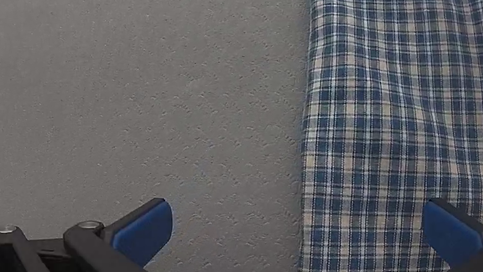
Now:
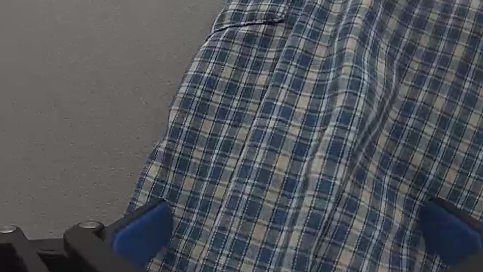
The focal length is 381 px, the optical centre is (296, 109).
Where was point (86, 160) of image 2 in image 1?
out of view
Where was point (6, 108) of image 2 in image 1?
out of view
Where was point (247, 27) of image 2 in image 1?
out of view
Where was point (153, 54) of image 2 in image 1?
out of view
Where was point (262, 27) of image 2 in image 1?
out of view
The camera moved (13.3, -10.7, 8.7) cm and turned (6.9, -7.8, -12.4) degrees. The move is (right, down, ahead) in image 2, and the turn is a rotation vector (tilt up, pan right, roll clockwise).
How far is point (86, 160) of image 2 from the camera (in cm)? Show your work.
Same point in image 1: out of view, so can't triangulate
Depth by eye ≈ 17.0 cm
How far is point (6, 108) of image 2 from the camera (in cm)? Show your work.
Same point in image 1: out of view, so can't triangulate
Depth by eye ≈ 18.7 cm
